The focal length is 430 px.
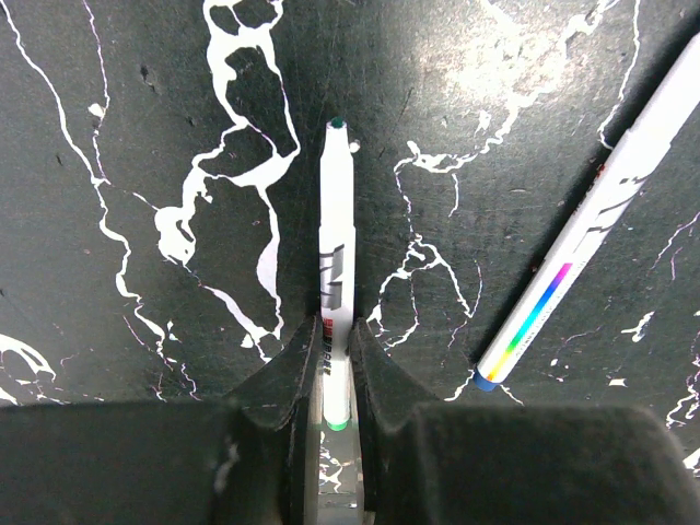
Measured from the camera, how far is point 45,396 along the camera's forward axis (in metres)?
0.177

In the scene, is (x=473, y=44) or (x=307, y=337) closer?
(x=473, y=44)

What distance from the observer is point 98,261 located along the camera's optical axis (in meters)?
0.130

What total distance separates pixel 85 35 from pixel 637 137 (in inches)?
4.89

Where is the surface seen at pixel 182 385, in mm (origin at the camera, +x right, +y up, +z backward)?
(-65, -49, -173)

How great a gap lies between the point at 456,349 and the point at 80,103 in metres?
0.138

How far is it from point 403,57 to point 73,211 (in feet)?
0.315

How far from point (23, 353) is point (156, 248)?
81 millimetres

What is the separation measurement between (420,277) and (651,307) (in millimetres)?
83

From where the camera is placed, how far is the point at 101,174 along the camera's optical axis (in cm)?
11.0

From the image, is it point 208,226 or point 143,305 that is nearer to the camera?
point 208,226

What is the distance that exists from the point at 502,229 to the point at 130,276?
113 mm

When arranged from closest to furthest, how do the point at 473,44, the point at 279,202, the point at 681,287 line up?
the point at 473,44 → the point at 279,202 → the point at 681,287

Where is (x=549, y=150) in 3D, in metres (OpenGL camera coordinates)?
(0.052, 0.029, -0.107)

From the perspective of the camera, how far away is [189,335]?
0.152 metres

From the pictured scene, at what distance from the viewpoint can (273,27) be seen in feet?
0.291

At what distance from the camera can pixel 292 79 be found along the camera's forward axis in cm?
9.5

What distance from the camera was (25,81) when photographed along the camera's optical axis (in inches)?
3.74

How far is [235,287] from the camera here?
0.449 feet

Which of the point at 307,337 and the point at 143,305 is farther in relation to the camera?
the point at 143,305

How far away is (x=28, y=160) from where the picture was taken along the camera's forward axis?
0.352 ft

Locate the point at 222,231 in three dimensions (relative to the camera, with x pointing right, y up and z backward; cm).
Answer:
(-3.4, 1.0, -12.2)

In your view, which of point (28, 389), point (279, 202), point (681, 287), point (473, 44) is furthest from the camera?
point (28, 389)
